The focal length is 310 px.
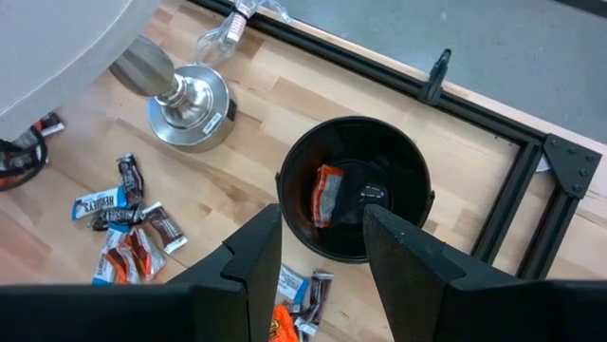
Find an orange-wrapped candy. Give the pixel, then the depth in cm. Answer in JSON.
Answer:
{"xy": [326, 194], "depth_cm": 40.5}

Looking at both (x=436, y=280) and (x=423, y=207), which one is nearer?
(x=436, y=280)

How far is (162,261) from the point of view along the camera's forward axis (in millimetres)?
430

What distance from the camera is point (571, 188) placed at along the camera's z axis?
0.361 meters

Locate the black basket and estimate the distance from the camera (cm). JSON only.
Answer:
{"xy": [356, 190], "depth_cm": 41.5}

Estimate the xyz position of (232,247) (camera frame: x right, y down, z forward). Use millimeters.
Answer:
(-17, 18, 73)

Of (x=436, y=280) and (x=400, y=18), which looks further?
(x=400, y=18)

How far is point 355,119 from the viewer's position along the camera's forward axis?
0.317m

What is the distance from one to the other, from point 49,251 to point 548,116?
5.114 feet

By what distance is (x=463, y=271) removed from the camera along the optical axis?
62 millimetres

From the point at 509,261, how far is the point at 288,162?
0.979 feet

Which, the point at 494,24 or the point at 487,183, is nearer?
the point at 487,183

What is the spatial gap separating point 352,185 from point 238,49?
0.922 feet

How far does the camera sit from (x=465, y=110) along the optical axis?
0.406 m

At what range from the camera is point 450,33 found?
1318 mm

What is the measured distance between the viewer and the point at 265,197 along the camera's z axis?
0.435m

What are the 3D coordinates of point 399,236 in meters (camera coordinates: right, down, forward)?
(0.025, 0.017, 0.079)

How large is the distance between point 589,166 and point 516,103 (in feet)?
3.369

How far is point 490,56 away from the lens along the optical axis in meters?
1.272
